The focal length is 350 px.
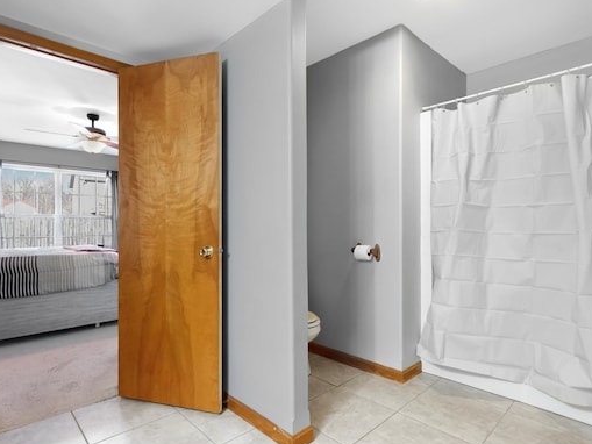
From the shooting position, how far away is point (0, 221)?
5.76m

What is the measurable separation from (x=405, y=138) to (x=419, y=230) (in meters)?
0.66

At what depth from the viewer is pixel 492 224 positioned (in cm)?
216

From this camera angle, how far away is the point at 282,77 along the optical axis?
171 centimetres

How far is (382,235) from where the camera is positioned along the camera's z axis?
8.00ft

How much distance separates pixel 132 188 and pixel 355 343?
189 cm

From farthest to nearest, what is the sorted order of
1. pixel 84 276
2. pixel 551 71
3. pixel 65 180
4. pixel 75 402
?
pixel 65 180
pixel 84 276
pixel 551 71
pixel 75 402

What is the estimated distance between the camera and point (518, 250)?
2.04 metres

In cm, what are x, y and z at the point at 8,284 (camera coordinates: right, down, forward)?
(-261, 57, 318)

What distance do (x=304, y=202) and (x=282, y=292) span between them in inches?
18.1

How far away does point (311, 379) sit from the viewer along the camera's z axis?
7.79ft

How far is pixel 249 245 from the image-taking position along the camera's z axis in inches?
75.8

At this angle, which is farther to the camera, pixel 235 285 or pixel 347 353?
pixel 347 353

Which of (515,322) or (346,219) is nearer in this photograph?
(515,322)

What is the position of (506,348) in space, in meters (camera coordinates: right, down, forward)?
(1.27, 0.76, 2.07)

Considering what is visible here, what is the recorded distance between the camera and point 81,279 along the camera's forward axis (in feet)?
11.9

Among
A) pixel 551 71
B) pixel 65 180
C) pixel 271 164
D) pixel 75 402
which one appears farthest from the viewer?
pixel 65 180

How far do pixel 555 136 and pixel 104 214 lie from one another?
7.14 m

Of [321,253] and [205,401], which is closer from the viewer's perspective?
[205,401]

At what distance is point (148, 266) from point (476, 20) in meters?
2.63

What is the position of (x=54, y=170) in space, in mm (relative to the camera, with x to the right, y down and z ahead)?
(-4294, -916, 6214)

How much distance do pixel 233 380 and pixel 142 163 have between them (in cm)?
141

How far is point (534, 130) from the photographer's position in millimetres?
1990
